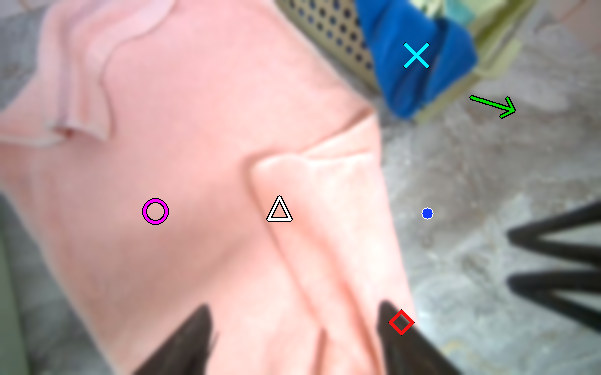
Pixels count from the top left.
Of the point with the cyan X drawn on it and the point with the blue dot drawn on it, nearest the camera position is the point with the cyan X drawn on it.
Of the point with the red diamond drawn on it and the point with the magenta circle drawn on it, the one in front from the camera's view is the point with the red diamond drawn on it.
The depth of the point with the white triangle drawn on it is 0.211 meters.
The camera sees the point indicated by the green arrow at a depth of 0.277 meters.
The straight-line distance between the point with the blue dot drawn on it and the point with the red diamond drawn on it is 0.187 meters.
